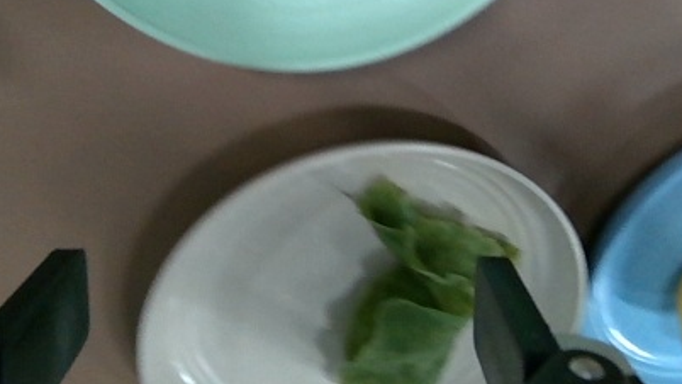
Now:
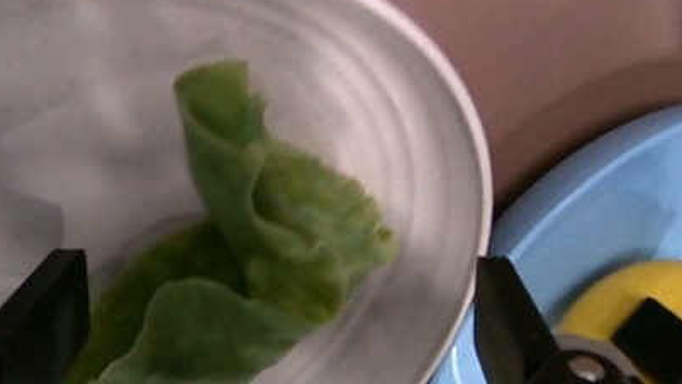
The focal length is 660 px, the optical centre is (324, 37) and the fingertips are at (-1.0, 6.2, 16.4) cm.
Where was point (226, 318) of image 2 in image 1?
[418, 318]
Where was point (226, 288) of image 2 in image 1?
[412, 302]
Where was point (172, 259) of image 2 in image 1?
[386, 287]
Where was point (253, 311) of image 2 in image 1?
[430, 313]
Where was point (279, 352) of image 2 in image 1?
[454, 332]
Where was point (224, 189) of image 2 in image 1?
[401, 249]
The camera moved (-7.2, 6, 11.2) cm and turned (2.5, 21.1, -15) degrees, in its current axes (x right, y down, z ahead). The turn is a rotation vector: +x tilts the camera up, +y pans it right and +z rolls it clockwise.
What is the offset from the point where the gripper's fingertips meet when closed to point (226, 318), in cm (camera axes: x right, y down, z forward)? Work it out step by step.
Match in image 1: (418, 318)
Lens distortion: small
Without the rotation = (418, 318) rotated by (-2.5, -21.1, 15) degrees = (88, 347)
Disparity in x = 88 − 226 = -138 px
Pixels from centre = 88 − 324 = -236 px
Depth = (focal length × move right − pixels from centre × move ahead) ÷ disparity = (660 × (-7.2) − (-236) × 11.2) ÷ (-138) = (-4752 − (-2643.2)) ÷ (-138) = -2108.8 ÷ (-138) = 15.3 cm
Right of the camera = (x − centre x) × depth ÷ focal length = (226 − 324) × 15.3 ÷ 660 = -2.3 cm
Down from the camera = (y − centre y) × depth ÷ focal length = (318 − 37) × 15.3 ÷ 660 = 6.5 cm
Offset = (right, down, depth) − fingertips = (-2.3, 6.5, 15.3) − (-1.0, 6.2, 16.4) = (-1.3, 0.3, -1.1) cm
Between the fingers? yes
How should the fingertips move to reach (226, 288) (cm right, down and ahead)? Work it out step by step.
Match in image 1: (412, 302)
Lens distortion: small
Without the rotation = (412, 302) rotated by (-2.5, -21.1, 15) degrees = (86, 329)
Disparity in x = 86 − 226 = -140 px
Pixels from centre = 86 − 324 = -238 px
Depth = (focal length × move right − pixels from centre × move ahead) ÷ disparity = (660 × (-7.2) − (-238) × 11.2) ÷ (-140) = (-4752 − (-2665.6)) ÷ (-140) = -2086.4 ÷ (-140) = 14.9 cm
Right of the camera = (x − centre x) × depth ÷ focal length = (226 − 324) × 14.9 ÷ 660 = -2.2 cm
Down from the camera = (y − centre y) × depth ÷ focal length = (288 − 37) × 14.9 ÷ 660 = 5.7 cm
Offset = (right, down, depth) − fingertips = (-2.2, 5.7, 14.9) − (-1.0, 6.2, 16.4) = (-1.2, -0.5, -1.5) cm
Between the fingers? yes
